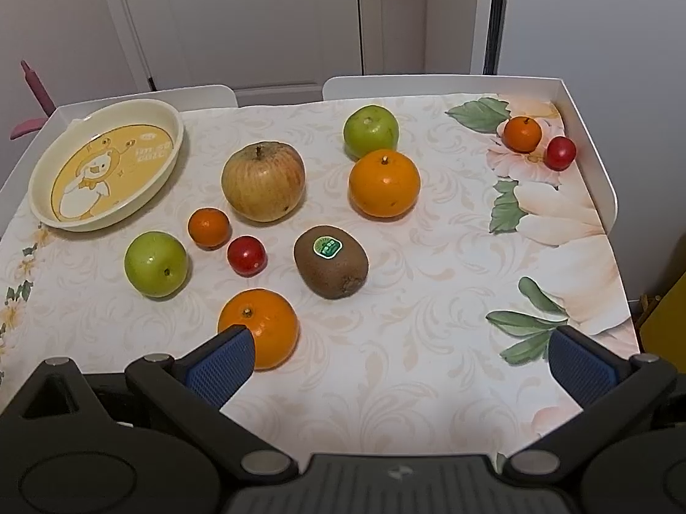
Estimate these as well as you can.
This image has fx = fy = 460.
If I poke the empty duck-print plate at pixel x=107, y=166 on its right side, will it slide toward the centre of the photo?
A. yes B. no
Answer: B.
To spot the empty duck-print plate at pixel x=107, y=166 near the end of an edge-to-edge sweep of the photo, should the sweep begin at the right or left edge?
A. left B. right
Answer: B.
